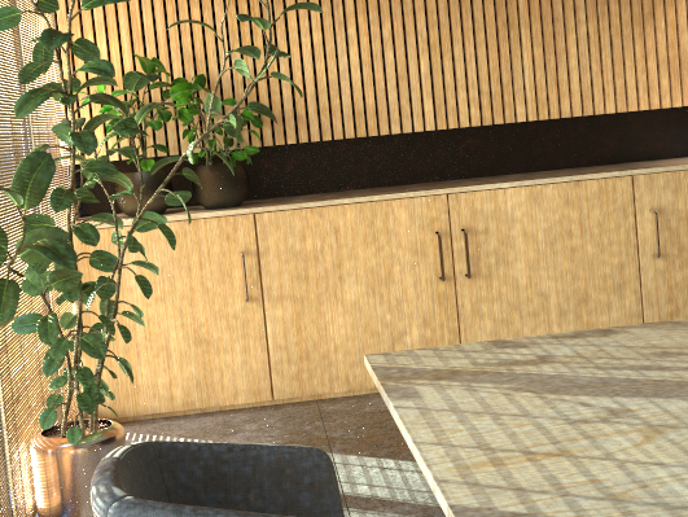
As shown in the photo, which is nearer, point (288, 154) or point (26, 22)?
point (26, 22)

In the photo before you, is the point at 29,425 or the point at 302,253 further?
the point at 302,253

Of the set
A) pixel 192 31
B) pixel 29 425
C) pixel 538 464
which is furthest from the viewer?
pixel 192 31

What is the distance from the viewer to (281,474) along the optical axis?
130 inches

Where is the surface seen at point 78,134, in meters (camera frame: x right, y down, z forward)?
(-1.09, -0.51, 4.72)

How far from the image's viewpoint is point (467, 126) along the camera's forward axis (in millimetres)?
7898

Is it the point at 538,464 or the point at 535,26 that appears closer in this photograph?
the point at 538,464

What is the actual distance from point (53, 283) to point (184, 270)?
2.27 meters

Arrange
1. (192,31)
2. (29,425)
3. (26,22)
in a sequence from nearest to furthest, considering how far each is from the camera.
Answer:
(29,425) < (26,22) < (192,31)

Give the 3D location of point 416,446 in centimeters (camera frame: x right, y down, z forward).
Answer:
(18, 47, 291)

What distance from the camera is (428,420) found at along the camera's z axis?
3141 mm

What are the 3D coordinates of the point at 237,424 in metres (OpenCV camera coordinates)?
(-0.64, 1.00, 7.00)

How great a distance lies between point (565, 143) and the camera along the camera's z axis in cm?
817

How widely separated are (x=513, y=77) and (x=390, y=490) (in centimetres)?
350

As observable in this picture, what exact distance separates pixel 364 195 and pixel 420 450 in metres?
4.65

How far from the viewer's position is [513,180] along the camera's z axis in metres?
7.46

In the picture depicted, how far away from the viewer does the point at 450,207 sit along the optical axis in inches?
289

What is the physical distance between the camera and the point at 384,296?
7359 millimetres

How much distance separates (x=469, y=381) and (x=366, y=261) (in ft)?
12.5

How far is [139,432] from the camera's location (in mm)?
7037

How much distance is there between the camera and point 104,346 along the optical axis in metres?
5.15

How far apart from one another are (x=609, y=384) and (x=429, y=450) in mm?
743

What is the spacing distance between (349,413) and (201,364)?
1019mm
